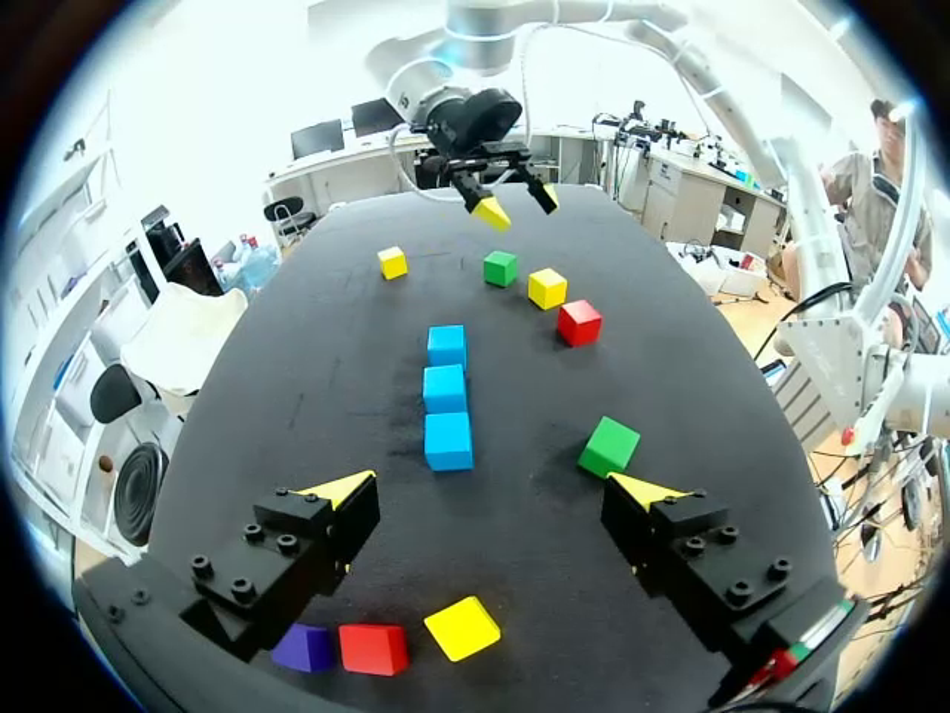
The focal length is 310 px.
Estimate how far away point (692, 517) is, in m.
0.060
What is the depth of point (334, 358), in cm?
29.8
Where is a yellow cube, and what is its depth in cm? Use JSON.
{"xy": [545, 285], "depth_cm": 31.6}
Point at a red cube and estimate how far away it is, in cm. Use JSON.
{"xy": [579, 320], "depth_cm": 27.9}
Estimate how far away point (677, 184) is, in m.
1.409
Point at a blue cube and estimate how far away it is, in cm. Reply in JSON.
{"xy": [447, 430], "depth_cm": 20.8}
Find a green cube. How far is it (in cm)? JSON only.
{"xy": [609, 452], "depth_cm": 19.2}
